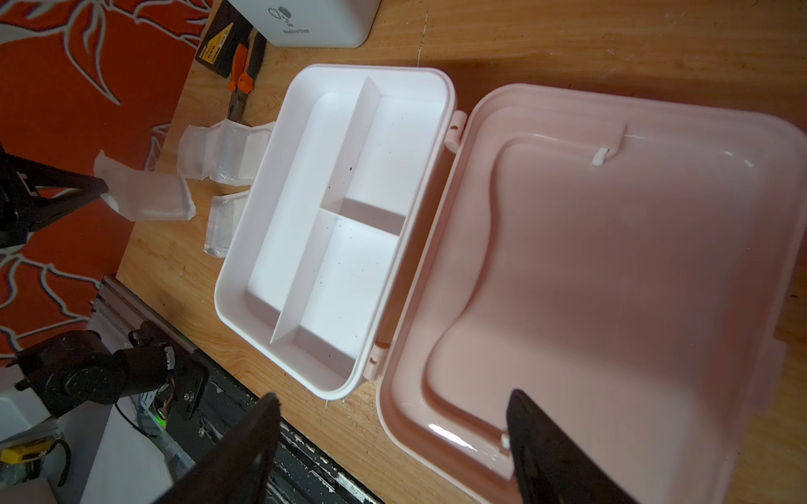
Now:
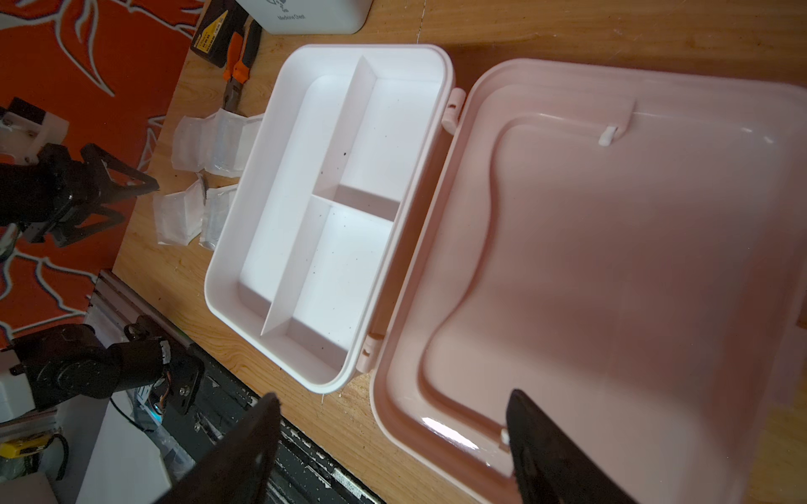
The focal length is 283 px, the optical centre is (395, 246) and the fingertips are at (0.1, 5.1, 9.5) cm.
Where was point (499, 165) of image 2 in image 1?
[499, 181]
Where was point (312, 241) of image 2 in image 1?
[319, 252]
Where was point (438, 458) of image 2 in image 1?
[441, 461]
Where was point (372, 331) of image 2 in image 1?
[379, 340]
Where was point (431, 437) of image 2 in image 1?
[435, 441]
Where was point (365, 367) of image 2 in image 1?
[372, 375]
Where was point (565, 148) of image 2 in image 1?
[561, 167]
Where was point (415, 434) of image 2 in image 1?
[419, 438]
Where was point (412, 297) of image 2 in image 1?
[417, 307]
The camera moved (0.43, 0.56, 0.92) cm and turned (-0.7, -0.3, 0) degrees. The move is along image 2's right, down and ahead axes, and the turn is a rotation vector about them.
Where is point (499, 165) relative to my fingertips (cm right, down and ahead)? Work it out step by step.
In image 1: (499, 181)
Lens distortion: small
Corrected for the turn = (499, 181) rotated by (0.7, 0.3, 0) degrees = (501, 177)
Shift in y = 177 - 165 = 12 px
Pixels from centre = 177 - 246 = -69 px
Depth = (focal length × move down - pixels from centre × move ahead) / shift = (283 × 0.56 - (-69) × 0.92) / 12 = (158.48 - (-63.48)) / 12 = 221.96 / 12 = 18.5 cm
Right of the camera ≈ 6.8 cm
Down from the camera ≈ -5.0 cm
Offset = (right, down, depth) - fingertips = (6.8, -5.0, 18.5) - (0.1, 5.1, 9.5) = (6.7, -10.1, 9.0) cm
Would closing now pinch that exact spot? no
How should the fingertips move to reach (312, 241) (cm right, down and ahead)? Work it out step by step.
In image 1: (319, 252)
Lens distortion: small
Corrected for the turn = (319, 252) rotated by (0.7, 0.3, 0) degrees = (321, 249)
Shift in x = 321 - 312 = 9 px, too small to triangulate
Depth by eye ≈ 22.2 cm
Right of the camera = (x - centre x) × depth / focal length = (312 - 395) × 22.2 / 283 = -6.5 cm
Down from the camera = (y - centre y) × depth / focal length = (241 - 246) × 22.2 / 283 = -0.4 cm
Offset = (right, down, depth) - fingertips = (-6.5, -0.4, 22.2) - (0.1, 5.1, 9.5) = (-6.6, -5.5, 12.7) cm
Would closing now pinch that exact spot? no
